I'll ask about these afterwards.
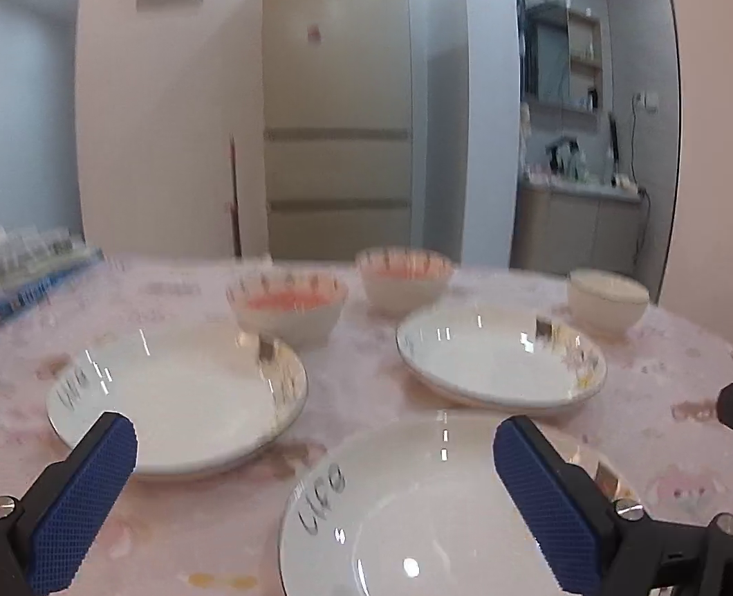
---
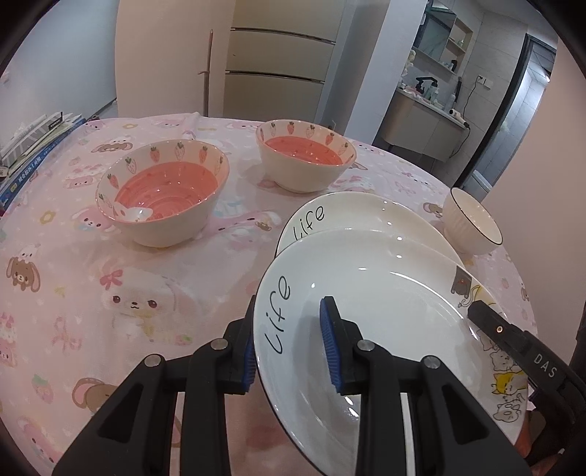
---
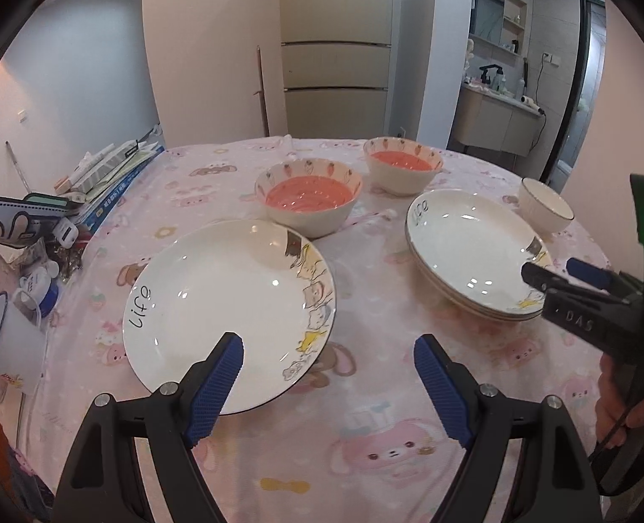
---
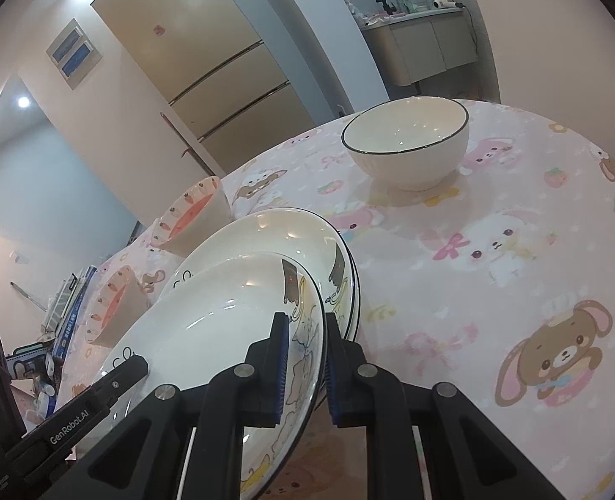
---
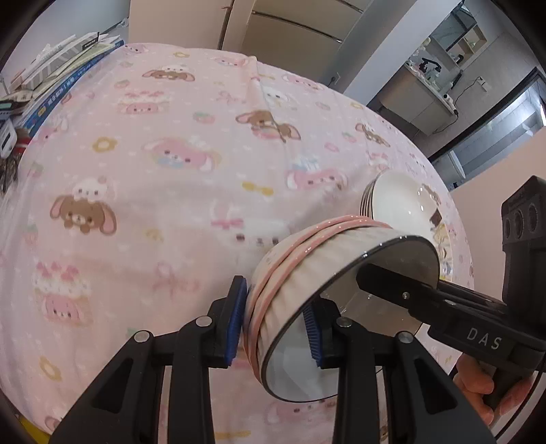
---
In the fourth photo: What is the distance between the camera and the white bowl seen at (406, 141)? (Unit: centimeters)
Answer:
23.6 cm
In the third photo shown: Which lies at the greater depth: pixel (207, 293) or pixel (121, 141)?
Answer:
Pixel (121, 141)
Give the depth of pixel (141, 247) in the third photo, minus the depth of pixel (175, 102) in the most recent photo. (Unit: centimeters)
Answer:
6.5 cm
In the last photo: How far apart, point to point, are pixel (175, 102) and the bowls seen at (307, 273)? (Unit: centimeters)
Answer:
28.8 cm
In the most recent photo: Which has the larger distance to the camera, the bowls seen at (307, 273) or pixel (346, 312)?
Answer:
Pixel (346, 312)
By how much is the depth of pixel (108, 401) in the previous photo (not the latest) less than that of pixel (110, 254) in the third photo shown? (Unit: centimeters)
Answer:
16.5 cm
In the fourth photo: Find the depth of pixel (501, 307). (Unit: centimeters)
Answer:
12.4 cm
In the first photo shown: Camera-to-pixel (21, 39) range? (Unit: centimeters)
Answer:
195.4 cm
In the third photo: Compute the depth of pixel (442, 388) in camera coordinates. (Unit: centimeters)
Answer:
7.8 cm
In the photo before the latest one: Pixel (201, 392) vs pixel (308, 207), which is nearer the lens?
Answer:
Pixel (201, 392)
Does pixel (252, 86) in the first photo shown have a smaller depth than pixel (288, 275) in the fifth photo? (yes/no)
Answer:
No
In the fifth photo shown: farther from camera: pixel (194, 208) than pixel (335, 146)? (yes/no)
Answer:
No
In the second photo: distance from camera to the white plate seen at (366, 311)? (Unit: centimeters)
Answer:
15.3 cm
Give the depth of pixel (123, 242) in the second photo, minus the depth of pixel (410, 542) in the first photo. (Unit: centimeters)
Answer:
-3.6 cm
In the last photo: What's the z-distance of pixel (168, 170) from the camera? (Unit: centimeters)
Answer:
19.5 cm
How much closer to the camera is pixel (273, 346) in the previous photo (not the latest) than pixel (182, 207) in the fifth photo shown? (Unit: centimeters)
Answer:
9.6 cm
